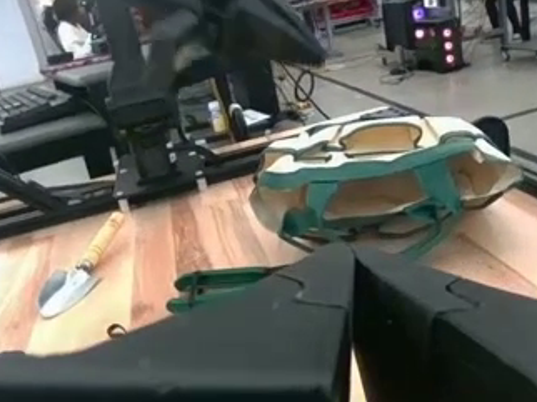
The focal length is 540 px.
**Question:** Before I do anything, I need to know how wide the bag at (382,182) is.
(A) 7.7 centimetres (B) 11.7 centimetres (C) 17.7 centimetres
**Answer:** (B)

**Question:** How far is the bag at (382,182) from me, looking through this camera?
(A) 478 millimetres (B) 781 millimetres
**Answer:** (A)

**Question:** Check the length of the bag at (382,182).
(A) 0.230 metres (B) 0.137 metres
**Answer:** (A)

